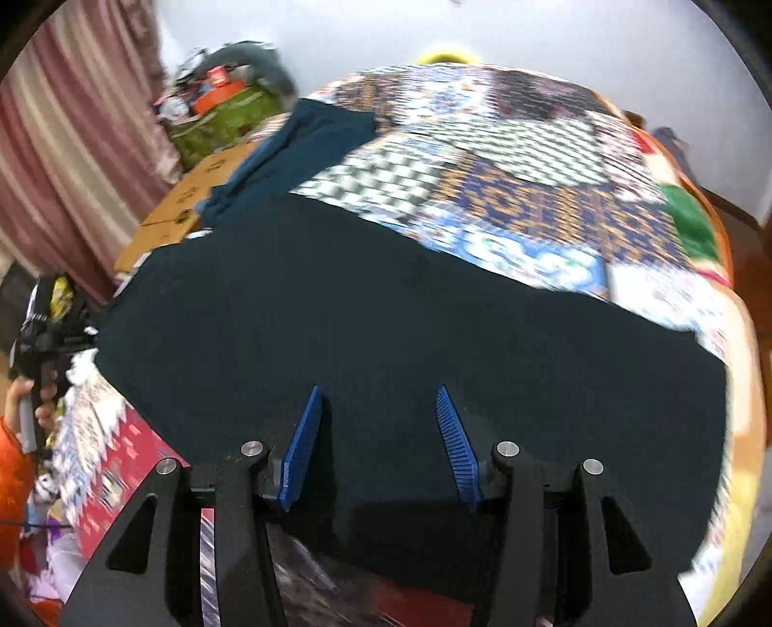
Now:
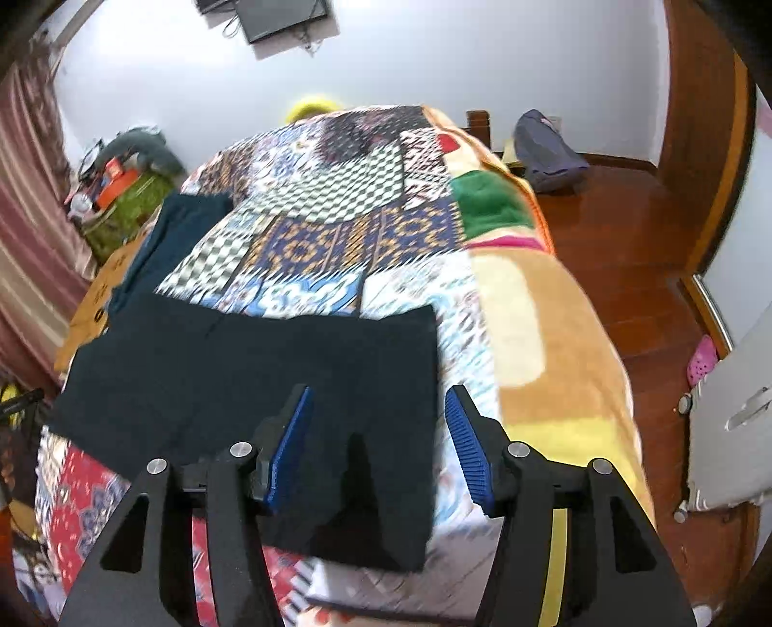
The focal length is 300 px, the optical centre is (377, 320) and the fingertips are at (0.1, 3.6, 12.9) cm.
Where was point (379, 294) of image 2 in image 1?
[635, 294]
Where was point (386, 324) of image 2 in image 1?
[680, 341]
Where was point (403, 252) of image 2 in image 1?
[635, 250]
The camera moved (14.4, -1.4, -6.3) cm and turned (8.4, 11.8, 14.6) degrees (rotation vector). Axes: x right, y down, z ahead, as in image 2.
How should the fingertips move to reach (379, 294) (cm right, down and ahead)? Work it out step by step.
In image 1: (635, 294)
Lens distortion: too large to triangulate
Depth by eye ~ 26.0 cm
Right of the camera = (x - centre x) * depth / focal length = (379 - 377) * 26.0 / 300 = 0.2 cm
Down from the camera = (y - centre y) * depth / focal length = (294 - 320) * 26.0 / 300 = -2.3 cm
Offset = (right, down, depth) - fingertips = (0.2, -2.3, 26.0) - (0.1, 3.6, 12.9) = (0.1, -5.9, 13.1) cm
Between the fingers? no
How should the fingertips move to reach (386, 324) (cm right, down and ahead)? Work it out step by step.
In image 1: (680, 341)
Lens distortion: too large to triangulate
Depth by eye ~ 20.8 cm
Right of the camera = (x - centre x) * depth / focal length = (386 - 377) * 20.8 / 300 = 0.6 cm
Down from the camera = (y - centre y) * depth / focal length = (324 - 320) * 20.8 / 300 = 0.3 cm
Offset = (right, down, depth) - fingertips = (0.6, 0.3, 20.8) - (0.1, 3.6, 12.9) = (0.5, -3.3, 7.9) cm
Between the fingers? no
